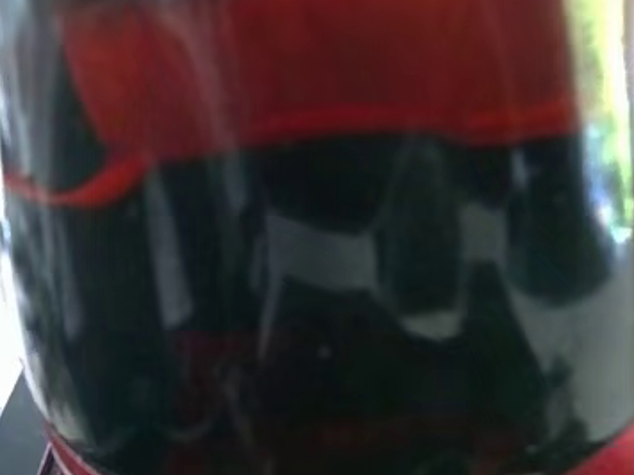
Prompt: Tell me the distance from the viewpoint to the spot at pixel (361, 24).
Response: 4.5 cm.

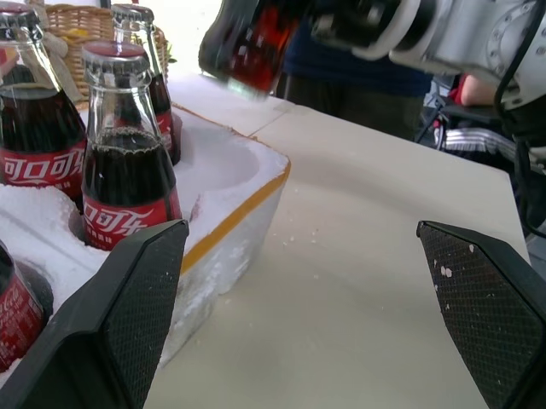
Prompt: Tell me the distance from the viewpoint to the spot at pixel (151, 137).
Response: 16.8 cm.

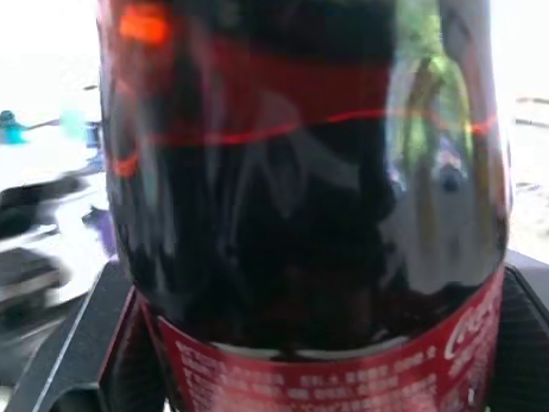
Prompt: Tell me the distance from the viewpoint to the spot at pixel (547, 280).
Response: 7.0 cm.

